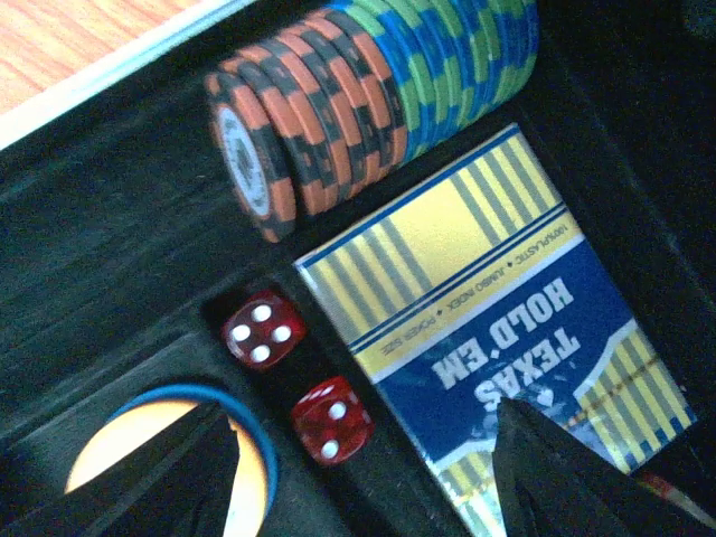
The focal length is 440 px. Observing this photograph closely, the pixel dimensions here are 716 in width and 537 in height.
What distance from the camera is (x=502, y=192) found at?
0.11 meters

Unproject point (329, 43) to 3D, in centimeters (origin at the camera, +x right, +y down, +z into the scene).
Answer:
(-0.6, -4.5, 8.8)

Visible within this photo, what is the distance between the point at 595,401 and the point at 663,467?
30 mm

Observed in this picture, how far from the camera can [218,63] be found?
100 mm

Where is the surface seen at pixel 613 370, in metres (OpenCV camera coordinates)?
(0.064, 0.026, 0.109)

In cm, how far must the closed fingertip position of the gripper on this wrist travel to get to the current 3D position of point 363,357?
1.5

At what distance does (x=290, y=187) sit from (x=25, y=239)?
0.07 m

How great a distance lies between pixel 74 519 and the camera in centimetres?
5.0

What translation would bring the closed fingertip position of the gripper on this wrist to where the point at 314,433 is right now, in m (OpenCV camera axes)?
(-0.012, 0.007, 0.013)

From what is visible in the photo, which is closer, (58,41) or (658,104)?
(658,104)

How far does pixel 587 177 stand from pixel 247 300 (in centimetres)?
8.7

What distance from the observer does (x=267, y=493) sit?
113 millimetres

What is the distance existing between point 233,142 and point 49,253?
57mm

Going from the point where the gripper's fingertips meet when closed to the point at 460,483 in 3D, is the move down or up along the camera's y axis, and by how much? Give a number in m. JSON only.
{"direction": "down", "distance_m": 0.018}

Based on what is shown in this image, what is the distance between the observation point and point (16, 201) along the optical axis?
9.9 centimetres

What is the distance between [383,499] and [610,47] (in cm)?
12.6

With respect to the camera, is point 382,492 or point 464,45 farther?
point 382,492

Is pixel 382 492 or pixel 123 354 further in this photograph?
pixel 382 492

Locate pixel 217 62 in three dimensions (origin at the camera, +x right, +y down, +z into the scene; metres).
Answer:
(-0.033, -0.047, 0.100)

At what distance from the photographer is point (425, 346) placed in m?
0.10

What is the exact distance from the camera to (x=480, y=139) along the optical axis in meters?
0.11

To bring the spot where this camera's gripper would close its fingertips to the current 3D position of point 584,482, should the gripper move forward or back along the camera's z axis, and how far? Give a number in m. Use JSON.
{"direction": "back", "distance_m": 0.031}

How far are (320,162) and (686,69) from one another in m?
0.08

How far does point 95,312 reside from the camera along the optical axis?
115 mm

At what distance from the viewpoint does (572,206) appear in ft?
0.36
